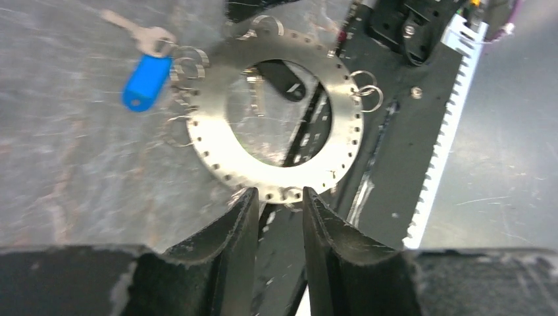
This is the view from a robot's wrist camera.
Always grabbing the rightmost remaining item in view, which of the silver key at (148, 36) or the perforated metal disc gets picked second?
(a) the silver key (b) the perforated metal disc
(a)

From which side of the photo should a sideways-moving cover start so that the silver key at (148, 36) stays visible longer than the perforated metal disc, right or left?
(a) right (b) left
(a)

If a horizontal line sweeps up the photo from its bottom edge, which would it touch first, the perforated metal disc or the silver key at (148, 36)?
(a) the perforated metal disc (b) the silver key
(a)

